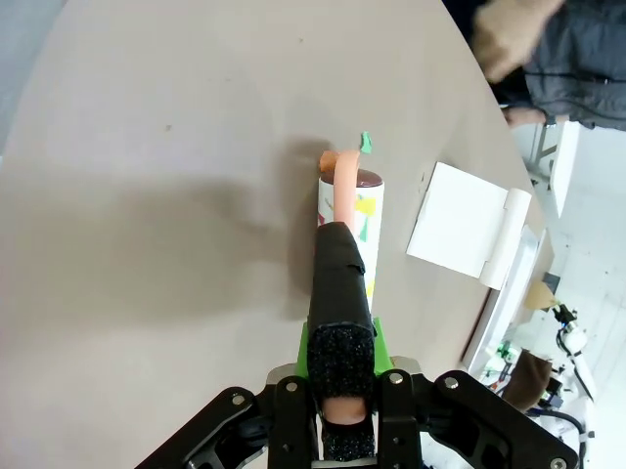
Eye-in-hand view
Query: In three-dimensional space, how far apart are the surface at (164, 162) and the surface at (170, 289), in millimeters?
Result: roughly 70 mm
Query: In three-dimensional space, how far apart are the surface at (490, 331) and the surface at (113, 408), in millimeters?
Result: roughly 903 mm
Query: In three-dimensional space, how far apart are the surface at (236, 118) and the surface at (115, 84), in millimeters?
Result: roughly 69 mm
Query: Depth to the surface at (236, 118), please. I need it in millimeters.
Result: roughly 179 mm
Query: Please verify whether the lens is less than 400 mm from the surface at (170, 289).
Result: yes
